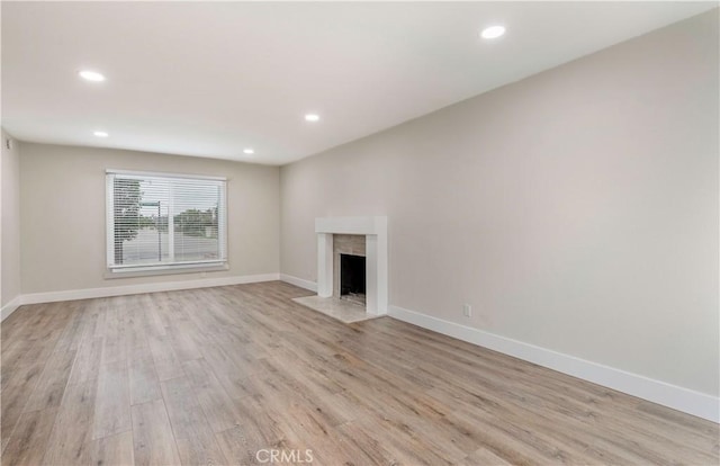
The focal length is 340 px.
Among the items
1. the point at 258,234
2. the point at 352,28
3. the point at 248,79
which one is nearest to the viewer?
the point at 352,28

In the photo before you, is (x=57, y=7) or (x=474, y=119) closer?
(x=57, y=7)

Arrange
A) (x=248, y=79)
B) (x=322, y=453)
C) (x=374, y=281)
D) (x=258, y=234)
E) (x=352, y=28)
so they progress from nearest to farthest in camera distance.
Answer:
(x=322, y=453)
(x=352, y=28)
(x=248, y=79)
(x=374, y=281)
(x=258, y=234)

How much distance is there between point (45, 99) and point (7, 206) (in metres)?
2.19

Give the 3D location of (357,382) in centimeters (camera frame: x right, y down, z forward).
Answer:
(-2, 121, 277)

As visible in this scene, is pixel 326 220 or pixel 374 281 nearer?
pixel 374 281

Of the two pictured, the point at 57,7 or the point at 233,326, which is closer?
the point at 57,7

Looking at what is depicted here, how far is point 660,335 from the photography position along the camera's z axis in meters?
2.41

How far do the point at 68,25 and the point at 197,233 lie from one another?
510cm

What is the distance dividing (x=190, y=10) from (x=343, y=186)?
147 inches

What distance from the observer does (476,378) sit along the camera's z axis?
9.23 ft

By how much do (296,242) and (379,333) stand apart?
147 inches

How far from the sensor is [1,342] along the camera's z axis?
3.69 m

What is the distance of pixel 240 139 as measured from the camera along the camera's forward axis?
5301 millimetres

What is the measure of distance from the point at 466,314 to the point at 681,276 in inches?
72.4

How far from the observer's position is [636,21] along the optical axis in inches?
91.0

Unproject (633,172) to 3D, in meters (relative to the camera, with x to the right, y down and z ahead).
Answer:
(2.02, -0.44, 2.53)

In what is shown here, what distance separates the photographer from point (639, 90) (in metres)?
2.50

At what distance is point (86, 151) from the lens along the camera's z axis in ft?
19.4

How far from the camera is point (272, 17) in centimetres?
221

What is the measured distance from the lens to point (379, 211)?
16.3 ft

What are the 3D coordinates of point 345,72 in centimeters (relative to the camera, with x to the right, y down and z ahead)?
(-12, -141, 302)

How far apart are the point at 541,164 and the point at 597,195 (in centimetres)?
54
